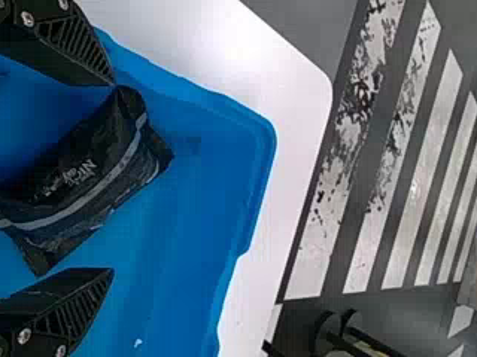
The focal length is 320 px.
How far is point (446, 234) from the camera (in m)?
3.97
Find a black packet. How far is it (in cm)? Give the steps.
Pixel: (49, 206)
Endpoints: (3, 229), (156, 134)
Apparent size = √((156 − 3)² + (229 − 134)²) = 180 px
Real size ≈ 12.1 cm
Depth = focal length × real size / apparent size = 320 × 12.1 / 180 = 21.5 cm
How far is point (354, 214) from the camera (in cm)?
223.9
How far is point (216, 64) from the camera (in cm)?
32.1
